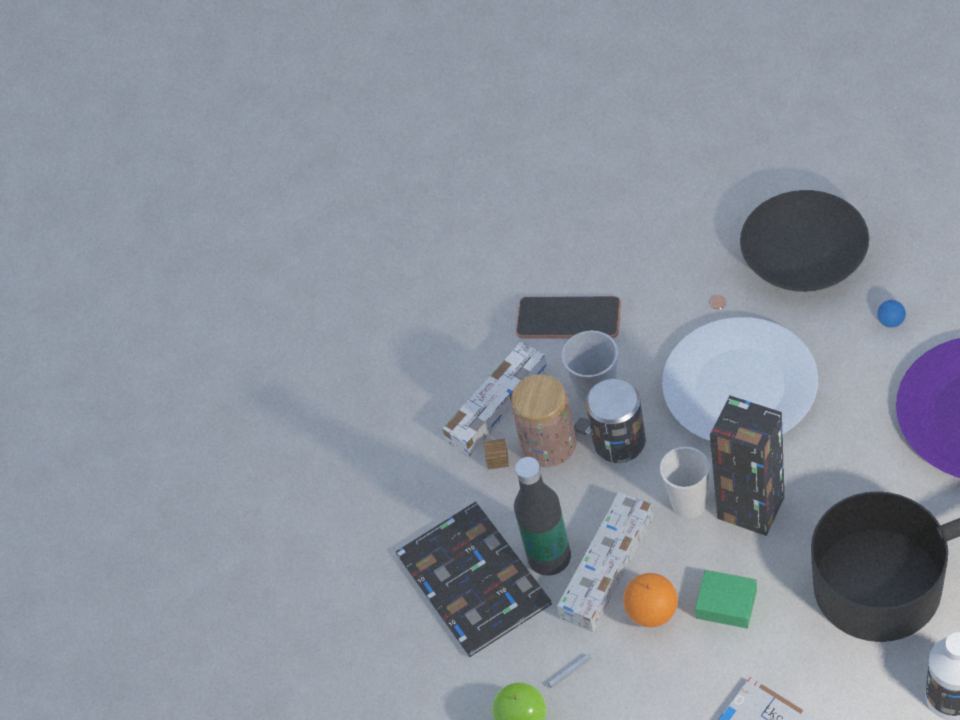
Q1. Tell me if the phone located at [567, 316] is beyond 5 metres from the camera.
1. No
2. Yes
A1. 1. No

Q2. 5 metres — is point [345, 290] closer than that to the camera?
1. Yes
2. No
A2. 1. Yes

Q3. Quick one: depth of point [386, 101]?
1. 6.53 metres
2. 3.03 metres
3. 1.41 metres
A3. 2. 3.03 metres

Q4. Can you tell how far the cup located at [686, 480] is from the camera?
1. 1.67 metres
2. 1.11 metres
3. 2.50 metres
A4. 3. 2.50 metres

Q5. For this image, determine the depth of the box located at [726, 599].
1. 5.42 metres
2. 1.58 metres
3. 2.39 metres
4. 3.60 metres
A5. 3. 2.39 metres

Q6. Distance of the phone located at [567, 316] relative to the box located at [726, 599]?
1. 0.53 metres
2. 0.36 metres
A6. 1. 0.53 metres

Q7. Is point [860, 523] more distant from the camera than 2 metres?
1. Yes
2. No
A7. 1. Yes

